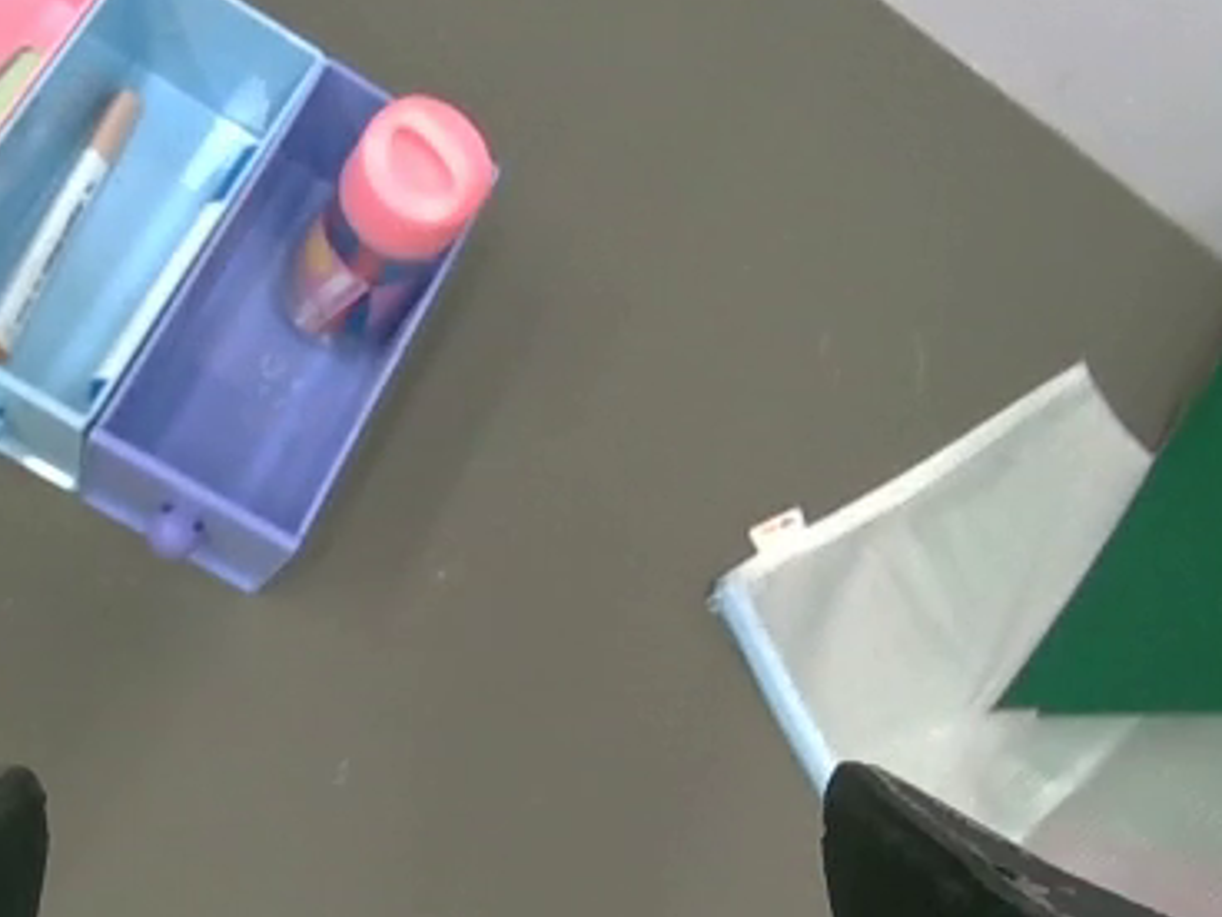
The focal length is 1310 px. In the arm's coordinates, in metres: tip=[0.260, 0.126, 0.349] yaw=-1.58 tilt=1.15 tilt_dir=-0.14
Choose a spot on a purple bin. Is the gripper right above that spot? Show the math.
Purple bin: pixel (234, 423)
Spot straight below the gripper: (170, 893)
Offset right in the picture ≈ 0.012 m
Offset up in the picture ≈ 0.175 m
Picture right, in the arm's axes = (cos(yaw), sin(yaw)) = (cos(-1.58), sin(-1.58)) = (-0.009, -1.000)
Picture up, in the arm's axes = (-sin(yaw), cos(yaw)) = (1.000, -0.009)
Move = offset right · picture right + offset up · picture up = 0.012 · (-0.009, -1.000) + 0.175 · (1.000, -0.009) = (0.175, -0.014) m
Target = tip + move = (0.260, 0.126) + (0.175, -0.014) = (0.435, 0.112) m
Distance to move = √(0.175² + (-0.014)²) = 0.176 m
Lined up (within 0.02 m)? 0.176 ≥ 0.02, so no
